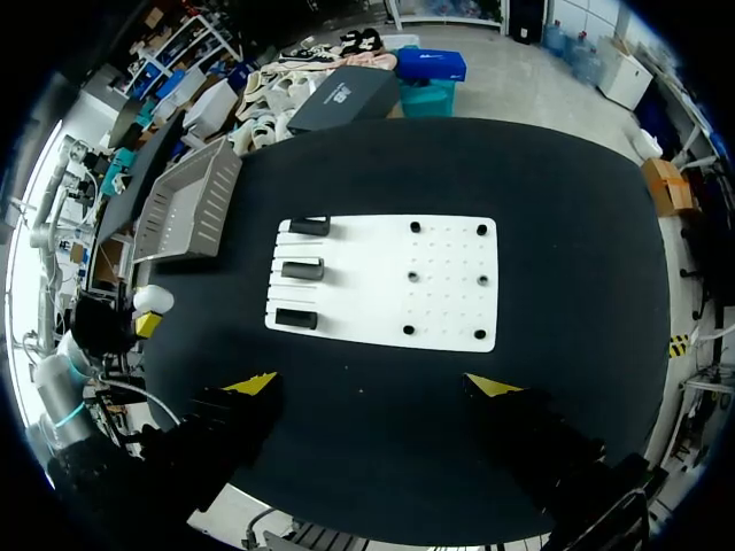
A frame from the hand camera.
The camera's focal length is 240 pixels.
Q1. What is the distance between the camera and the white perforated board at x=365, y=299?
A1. Approx. 28.8 centimeters

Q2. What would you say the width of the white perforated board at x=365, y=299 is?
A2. Approx. 15.8 centimeters

